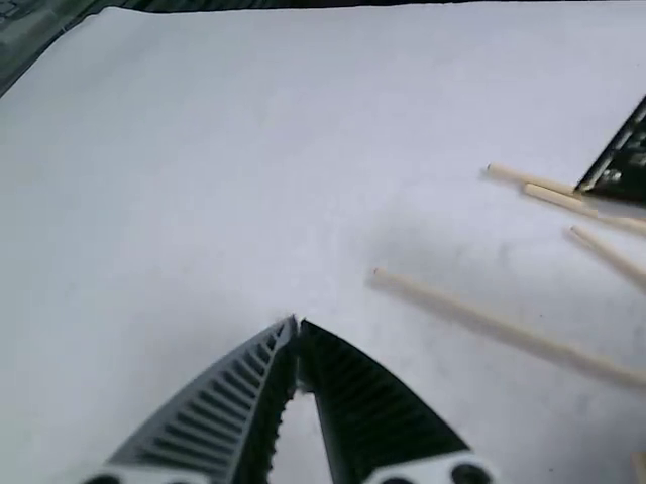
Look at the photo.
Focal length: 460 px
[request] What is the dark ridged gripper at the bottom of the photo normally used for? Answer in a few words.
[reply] Grasping and holding objects
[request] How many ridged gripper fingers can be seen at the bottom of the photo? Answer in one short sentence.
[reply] There are two gripper fingers.
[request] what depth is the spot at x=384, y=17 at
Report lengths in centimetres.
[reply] 30.3 centimeters.
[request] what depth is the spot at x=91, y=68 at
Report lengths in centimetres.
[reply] 33.1 centimeters.
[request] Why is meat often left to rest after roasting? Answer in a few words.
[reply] To help it keep its juices
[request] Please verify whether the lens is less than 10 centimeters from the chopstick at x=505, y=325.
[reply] No.
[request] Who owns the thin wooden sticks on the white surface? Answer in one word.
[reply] Unknown
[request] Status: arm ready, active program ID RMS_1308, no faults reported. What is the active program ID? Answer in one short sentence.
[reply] The active program ID is RMS_1308.
